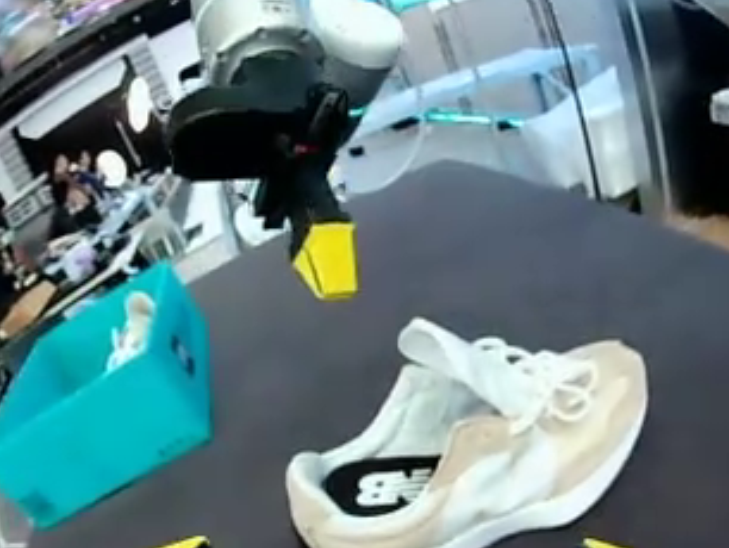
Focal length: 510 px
Operator: Find the distance between the point at column 692, row 501 and the camera. Give it in cm. Number only.
Robot: 27
Operator: Find the depth of the point at column 44, row 539. Give it in cm. Number only.
Robot: 50
Operator: Say how far the point at column 472, row 277 is from the point at column 601, row 48. Give it in cm. Number only.
Robot: 242
